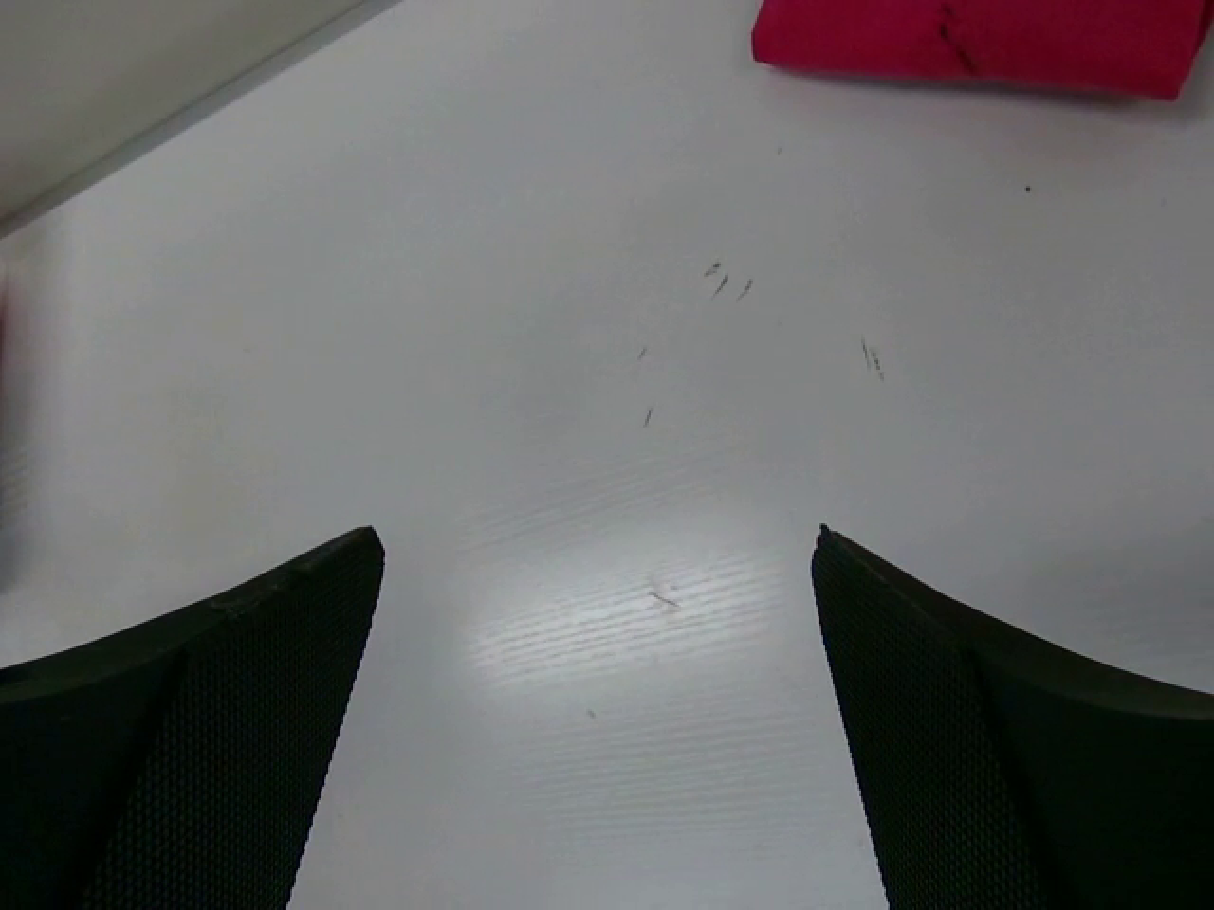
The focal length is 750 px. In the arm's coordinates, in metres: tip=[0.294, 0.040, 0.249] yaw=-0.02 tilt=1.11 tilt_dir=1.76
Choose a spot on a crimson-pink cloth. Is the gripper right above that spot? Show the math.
Crimson-pink cloth: at (1076, 46)
Spot straight below the gripper: (806, 577)
Offset right in the image ≈ 0.131 m
Offset up in the image ≈ 0.219 m
Image right, in the arm's axes = (cos(yaw), sin(yaw)) = (cos(-0.02), sin(-0.02)) = (1.000, -0.020)
Image up, in the arm's axes = (-sin(yaw), cos(yaw)) = (0.020, 1.000)
Move = offset right × image right + offset up × image up = 0.131 × (1.000, -0.020) + 0.219 × (0.020, 1.000) = (0.135, 0.216) m
Goal = tip + move = (0.294, 0.040) + (0.135, 0.216) = (0.429, 0.256) m
Distance to move = √(0.135² + 0.216²) = 0.255 m
Lined up (within 0.02 m)? 0.255 ≥ 0.02, so no
